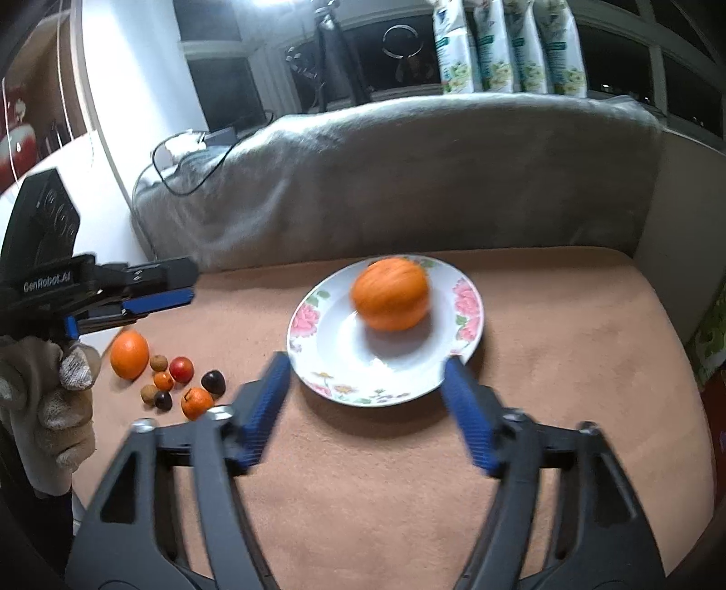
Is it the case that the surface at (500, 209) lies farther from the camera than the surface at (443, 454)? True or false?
true
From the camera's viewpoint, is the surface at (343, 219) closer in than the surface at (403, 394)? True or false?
false
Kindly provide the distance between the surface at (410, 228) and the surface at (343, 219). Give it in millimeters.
about 76 millimeters
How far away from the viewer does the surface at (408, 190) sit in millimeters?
about 277 millimeters
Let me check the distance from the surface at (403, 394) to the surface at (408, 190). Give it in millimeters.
about 198 millimeters
